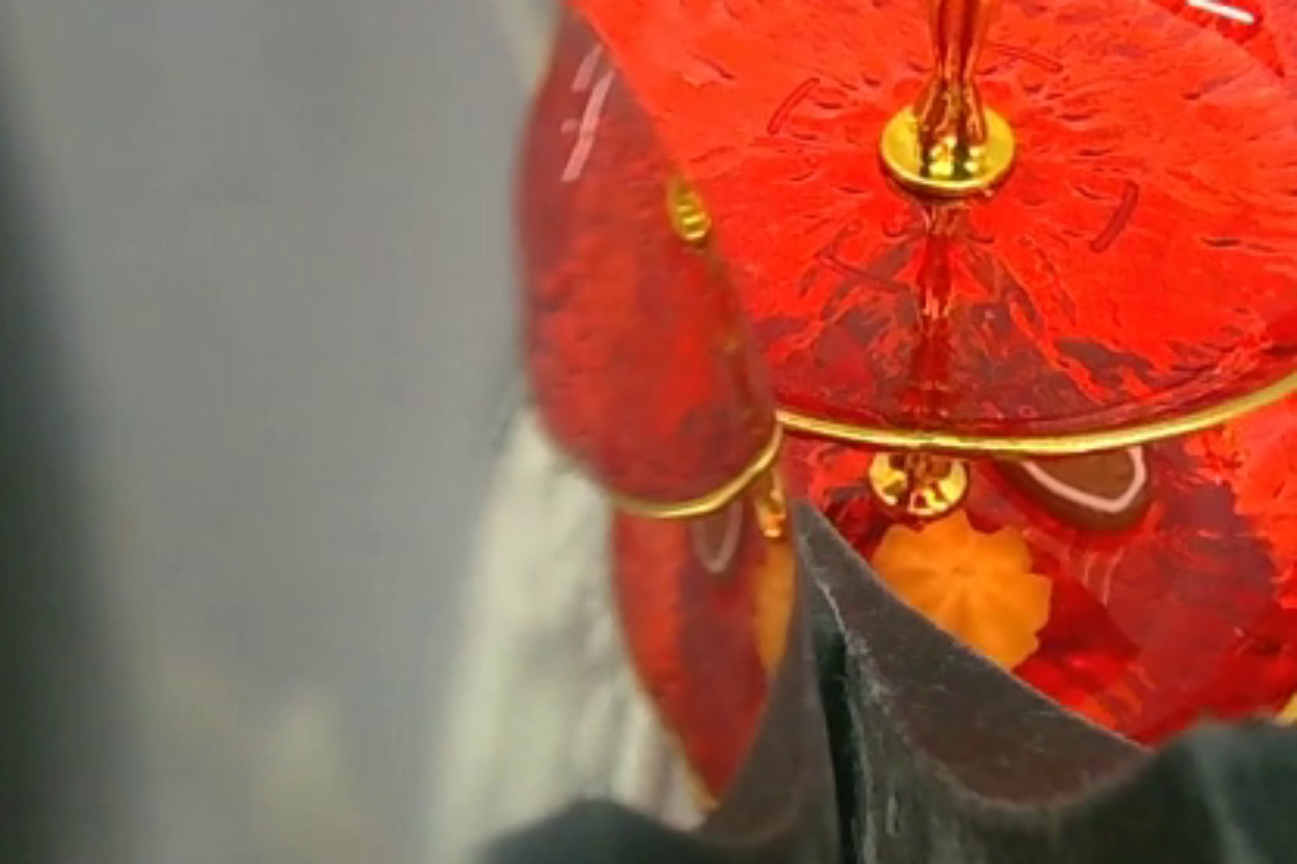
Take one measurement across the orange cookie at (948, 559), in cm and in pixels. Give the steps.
Physical size ≈ 4.1 cm
Opposite edges: (894, 525), (1047, 621)
Size in the image = √((1047 - 894)² + (621 - 525)²) = 181 px
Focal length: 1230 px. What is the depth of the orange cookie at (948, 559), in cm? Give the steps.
Depth = focal length × physical size / size in the image = 1230 × 4.1 / 181 = 27.9 cm
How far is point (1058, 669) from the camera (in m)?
0.264
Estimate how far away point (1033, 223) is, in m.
0.206
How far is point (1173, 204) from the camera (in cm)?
20.4
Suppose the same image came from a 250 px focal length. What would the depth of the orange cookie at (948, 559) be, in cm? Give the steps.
Depth = focal length × physical size / size in the image = 250 × 4.1 / 181 = 5.7 cm
